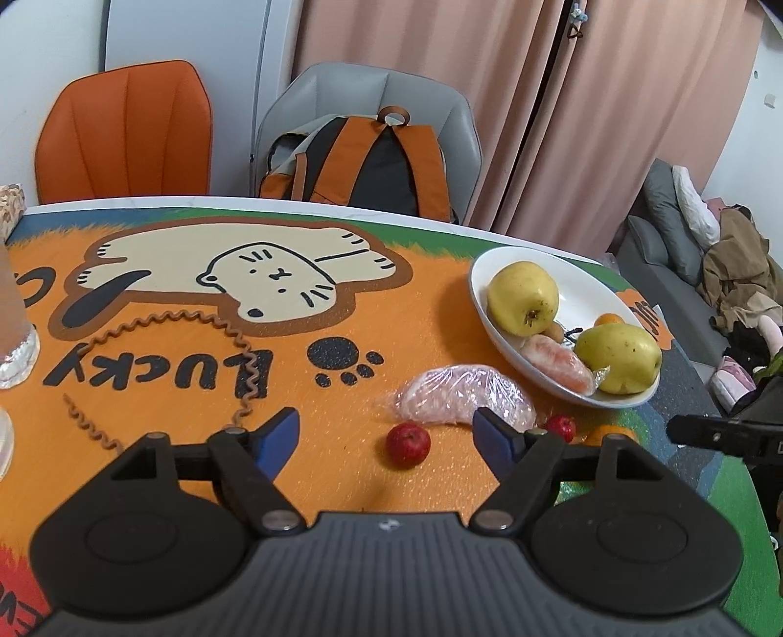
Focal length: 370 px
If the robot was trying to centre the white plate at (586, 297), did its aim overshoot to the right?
No

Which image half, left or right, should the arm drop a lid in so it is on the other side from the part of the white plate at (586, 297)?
Left

